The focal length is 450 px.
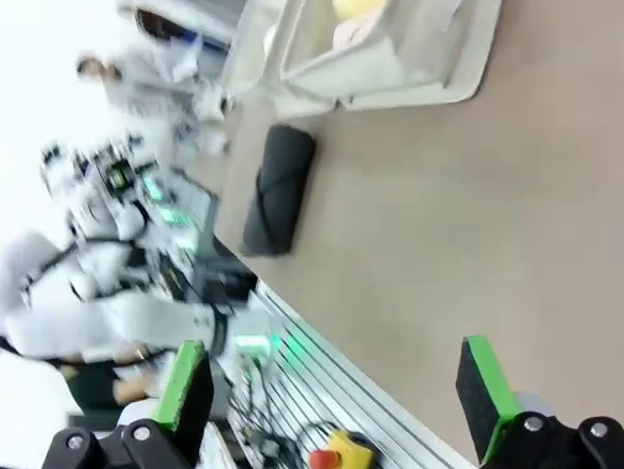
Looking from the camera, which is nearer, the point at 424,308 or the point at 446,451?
the point at 424,308

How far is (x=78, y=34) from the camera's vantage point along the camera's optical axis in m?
4.03

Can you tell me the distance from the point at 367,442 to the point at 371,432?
0.067 feet

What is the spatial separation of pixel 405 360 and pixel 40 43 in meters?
5.04

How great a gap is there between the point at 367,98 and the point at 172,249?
178.6 centimetres

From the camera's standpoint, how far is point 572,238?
298 mm

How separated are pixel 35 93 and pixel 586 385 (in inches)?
198.90

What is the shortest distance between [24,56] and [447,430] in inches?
201.52

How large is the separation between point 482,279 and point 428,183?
132 millimetres

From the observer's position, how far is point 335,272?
597mm

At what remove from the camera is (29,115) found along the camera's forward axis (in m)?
3.90

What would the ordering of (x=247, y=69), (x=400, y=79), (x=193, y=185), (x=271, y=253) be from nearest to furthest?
(x=400, y=79) → (x=271, y=253) → (x=247, y=69) → (x=193, y=185)

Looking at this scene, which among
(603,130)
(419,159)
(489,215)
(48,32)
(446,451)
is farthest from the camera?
(48,32)

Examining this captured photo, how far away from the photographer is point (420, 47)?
383mm

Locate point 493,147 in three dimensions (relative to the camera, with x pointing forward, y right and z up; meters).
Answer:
(0.386, 0.168, 0.081)

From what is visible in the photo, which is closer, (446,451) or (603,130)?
(603,130)

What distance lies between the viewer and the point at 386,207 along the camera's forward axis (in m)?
0.52

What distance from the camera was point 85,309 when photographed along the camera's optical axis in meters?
0.90

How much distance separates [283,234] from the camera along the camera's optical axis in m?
0.72

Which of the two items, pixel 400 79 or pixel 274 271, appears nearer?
pixel 400 79

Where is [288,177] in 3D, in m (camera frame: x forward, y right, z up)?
(0.690, -0.037, 0.088)

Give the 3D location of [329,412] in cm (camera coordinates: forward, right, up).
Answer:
(80.3, 2.9, -33.9)

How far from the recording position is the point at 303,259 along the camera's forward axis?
2.267ft
